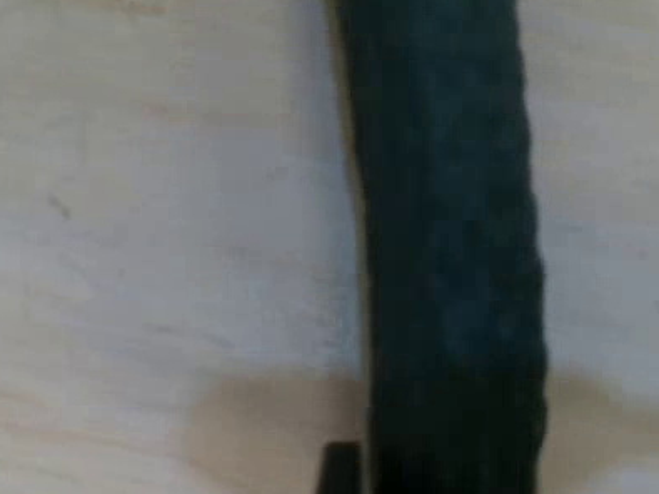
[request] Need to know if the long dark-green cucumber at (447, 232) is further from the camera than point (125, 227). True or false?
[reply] False
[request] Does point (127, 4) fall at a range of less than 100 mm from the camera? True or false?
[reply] False
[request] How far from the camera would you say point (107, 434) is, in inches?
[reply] 8.5 in, roughly.
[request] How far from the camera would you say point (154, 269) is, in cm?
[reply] It's roughly 21.7 cm from the lens.
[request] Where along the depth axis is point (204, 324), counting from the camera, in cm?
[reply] I'd say 21.5 cm.
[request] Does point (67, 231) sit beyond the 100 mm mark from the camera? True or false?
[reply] True
